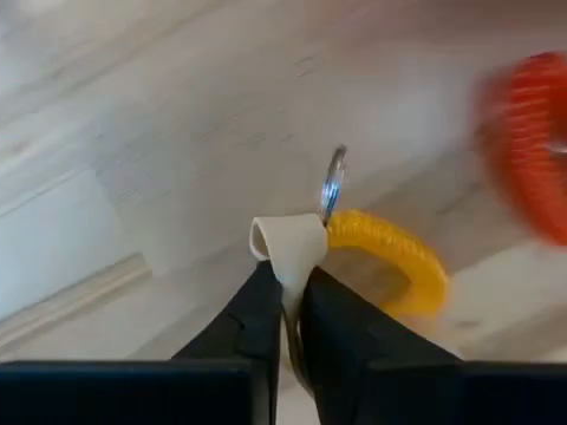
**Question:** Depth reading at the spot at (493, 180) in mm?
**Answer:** 130 mm

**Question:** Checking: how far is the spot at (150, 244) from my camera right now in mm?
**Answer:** 121 mm

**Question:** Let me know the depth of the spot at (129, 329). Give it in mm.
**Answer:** 125 mm

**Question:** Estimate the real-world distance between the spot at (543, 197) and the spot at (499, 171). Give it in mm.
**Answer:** 15 mm

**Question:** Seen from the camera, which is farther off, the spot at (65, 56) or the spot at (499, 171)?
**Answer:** the spot at (499, 171)

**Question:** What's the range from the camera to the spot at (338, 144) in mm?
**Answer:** 123 mm

